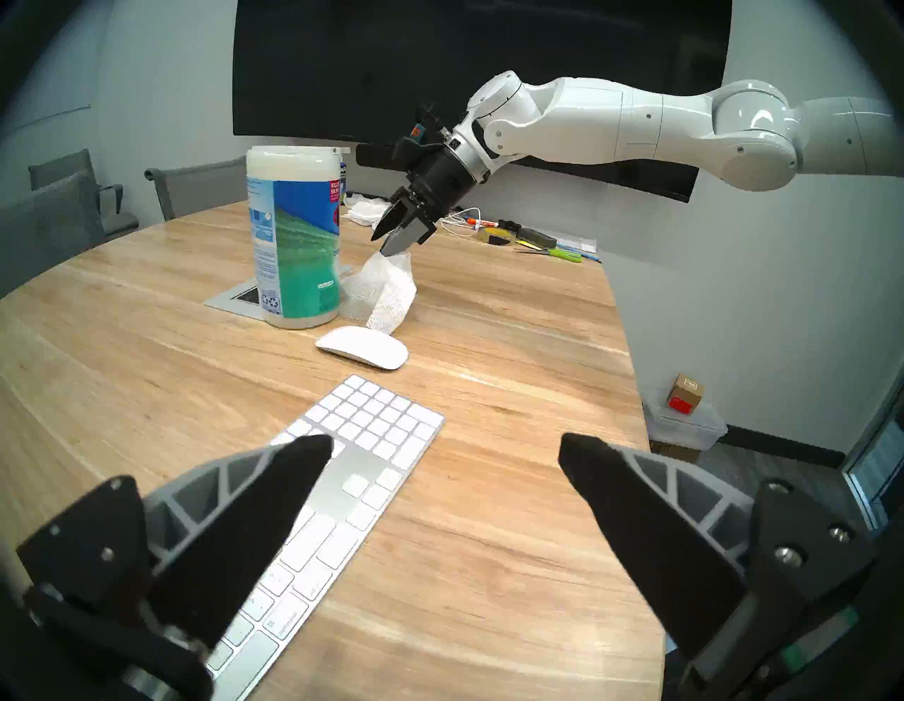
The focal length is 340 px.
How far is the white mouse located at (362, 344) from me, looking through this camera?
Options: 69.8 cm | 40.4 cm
40.4 cm
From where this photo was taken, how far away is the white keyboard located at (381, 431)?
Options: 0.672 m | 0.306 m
0.306 m
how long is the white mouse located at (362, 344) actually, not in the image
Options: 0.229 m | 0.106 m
0.106 m
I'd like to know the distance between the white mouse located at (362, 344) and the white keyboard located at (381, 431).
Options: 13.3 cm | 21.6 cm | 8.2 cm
13.3 cm
